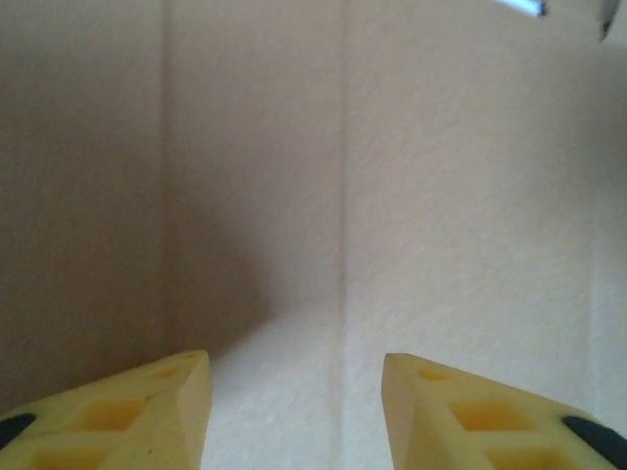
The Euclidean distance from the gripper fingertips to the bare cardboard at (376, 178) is 0.07 m.
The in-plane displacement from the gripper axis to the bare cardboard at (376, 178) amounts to 0.03 m to the right and 0.03 m up.
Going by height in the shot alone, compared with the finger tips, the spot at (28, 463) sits lower.
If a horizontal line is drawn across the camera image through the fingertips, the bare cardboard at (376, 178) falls above it.
